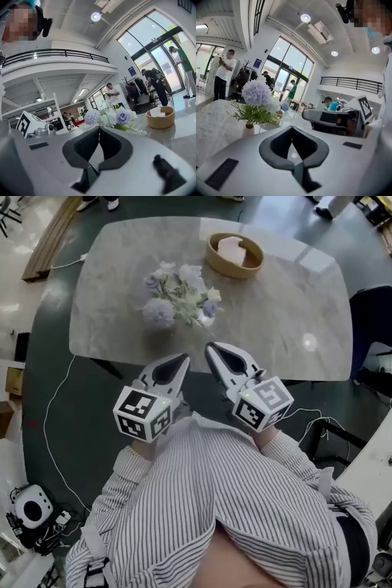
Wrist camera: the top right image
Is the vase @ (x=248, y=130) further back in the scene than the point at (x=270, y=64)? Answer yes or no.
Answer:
no
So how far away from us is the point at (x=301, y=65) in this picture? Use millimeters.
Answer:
~4208 mm
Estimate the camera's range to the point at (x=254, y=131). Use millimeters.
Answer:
~182 mm
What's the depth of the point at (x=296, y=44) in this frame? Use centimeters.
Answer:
~334.3 cm
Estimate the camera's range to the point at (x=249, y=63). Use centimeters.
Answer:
~218.5 cm
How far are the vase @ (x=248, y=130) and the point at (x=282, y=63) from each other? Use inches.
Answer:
~158.1 in
